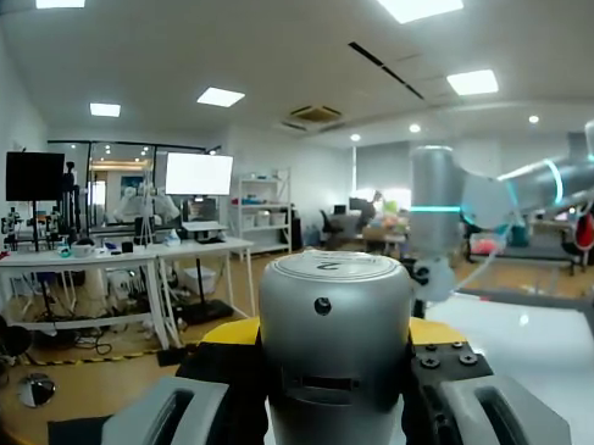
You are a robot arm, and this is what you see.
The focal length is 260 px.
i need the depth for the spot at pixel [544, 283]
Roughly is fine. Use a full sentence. Seen from the camera, the spot at pixel [544, 283] lies at a depth of 179 centimeters.
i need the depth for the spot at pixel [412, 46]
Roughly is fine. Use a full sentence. Seen from the camera, the spot at pixel [412, 46] lies at a depth of 196 centimeters.
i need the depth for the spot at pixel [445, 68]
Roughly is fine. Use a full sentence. Seen from the camera, the spot at pixel [445, 68] lies at a depth of 224 centimeters.
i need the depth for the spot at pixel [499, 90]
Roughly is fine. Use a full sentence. Seen from the camera, the spot at pixel [499, 90] lies at a depth of 237 centimeters.
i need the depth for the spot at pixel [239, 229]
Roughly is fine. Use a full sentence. Seen from the camera, the spot at pixel [239, 229] lies at a depth of 459 centimeters.
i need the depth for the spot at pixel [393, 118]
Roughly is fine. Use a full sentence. Seen from the camera, the spot at pixel [393, 118] lies at a depth of 403 centimeters.
